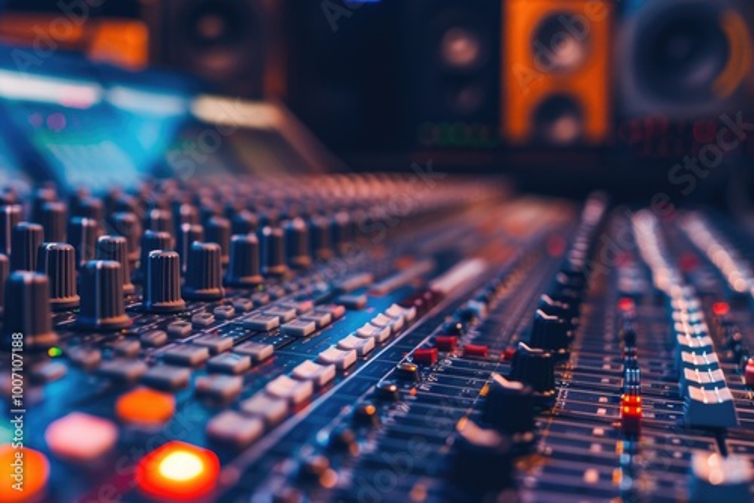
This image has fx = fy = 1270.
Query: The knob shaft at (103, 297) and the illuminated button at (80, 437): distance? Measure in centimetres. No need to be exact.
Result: 7
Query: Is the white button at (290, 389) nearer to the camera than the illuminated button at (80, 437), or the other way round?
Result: illuminated button
